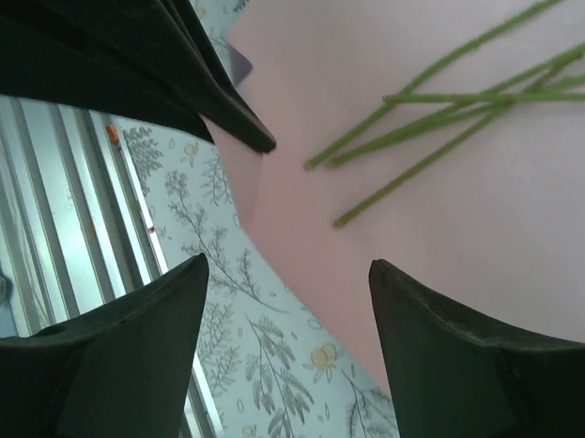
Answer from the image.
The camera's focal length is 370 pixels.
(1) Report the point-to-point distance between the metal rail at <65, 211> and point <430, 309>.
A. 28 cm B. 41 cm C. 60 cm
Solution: A
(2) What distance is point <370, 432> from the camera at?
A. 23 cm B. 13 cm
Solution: A
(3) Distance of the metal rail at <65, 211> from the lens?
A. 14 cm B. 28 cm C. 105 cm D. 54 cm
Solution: B
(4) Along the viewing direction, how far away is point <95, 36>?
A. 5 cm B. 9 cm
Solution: B
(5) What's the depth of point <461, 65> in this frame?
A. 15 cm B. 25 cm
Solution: B
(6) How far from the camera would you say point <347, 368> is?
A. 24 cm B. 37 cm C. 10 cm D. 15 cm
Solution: A
